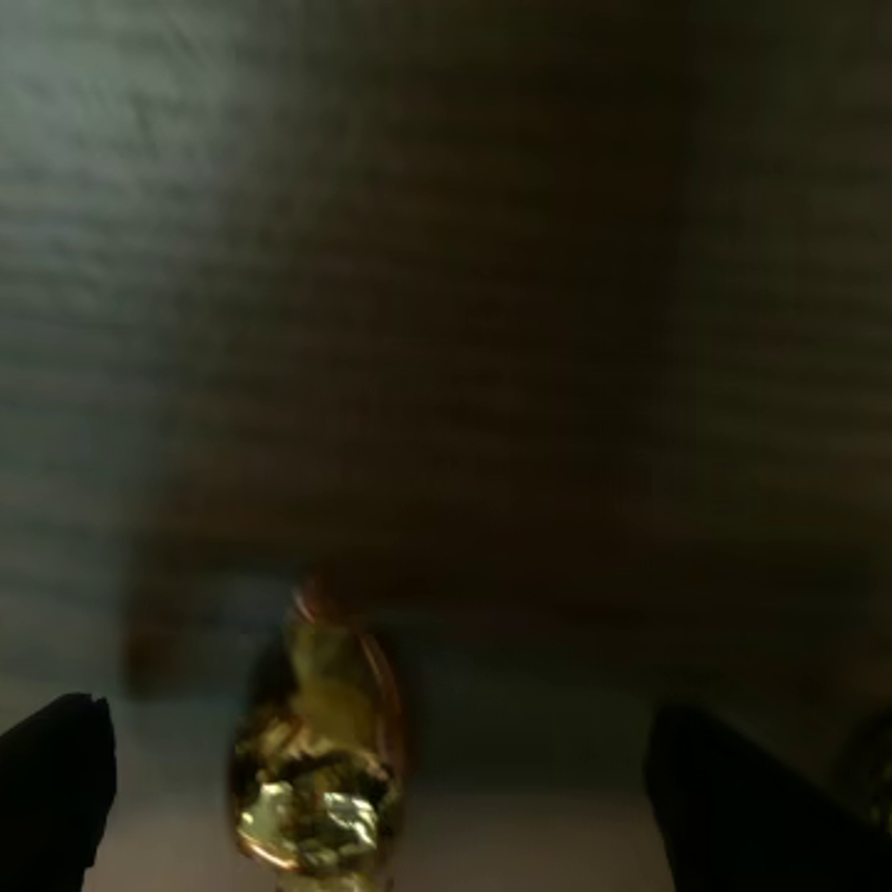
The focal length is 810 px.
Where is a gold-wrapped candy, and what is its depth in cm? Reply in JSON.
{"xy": [320, 742], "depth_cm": 9.2}
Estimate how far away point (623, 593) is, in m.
0.097
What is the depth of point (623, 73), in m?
0.078
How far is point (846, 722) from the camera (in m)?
0.104
